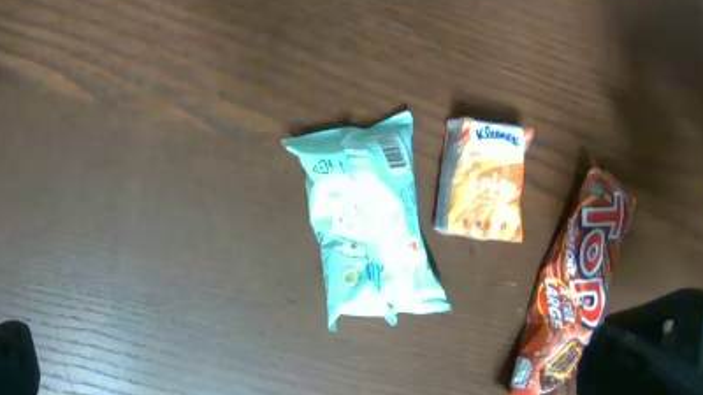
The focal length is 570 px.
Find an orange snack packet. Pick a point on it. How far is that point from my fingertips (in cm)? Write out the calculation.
Where the fingertips would meet: at (299, 356), depth: about 9.5 cm
Orange snack packet: at (478, 213), depth: about 34.8 cm
Forward = object depth - fingertip depth = 34.8 - 9.5 = 25.3 cm
Right of the fingertips: about 10.7 cm
Down from the fingertips: about 0.2 cm
Total distance = sqrt(forward^2 + right^2 + down^2) = sqrt(25.3^2 + 10.7^2 + 0.2^2) = 27.5 cm
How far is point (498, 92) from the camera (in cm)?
38.9
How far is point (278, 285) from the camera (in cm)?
35.7
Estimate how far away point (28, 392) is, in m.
0.100
